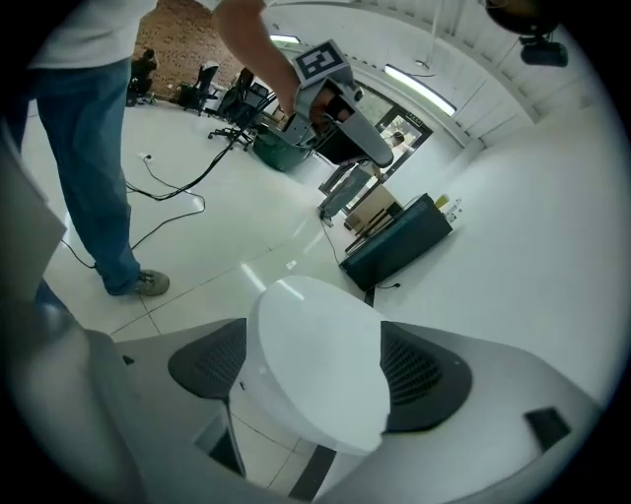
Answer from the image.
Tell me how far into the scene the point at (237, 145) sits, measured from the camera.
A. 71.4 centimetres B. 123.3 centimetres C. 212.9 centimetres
C. 212.9 centimetres
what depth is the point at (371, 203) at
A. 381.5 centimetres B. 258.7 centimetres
B. 258.7 centimetres
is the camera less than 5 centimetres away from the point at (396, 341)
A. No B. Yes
A. No
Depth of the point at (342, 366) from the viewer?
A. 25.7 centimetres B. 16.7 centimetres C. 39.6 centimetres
A. 25.7 centimetres
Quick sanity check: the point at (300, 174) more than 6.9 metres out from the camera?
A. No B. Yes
A. No
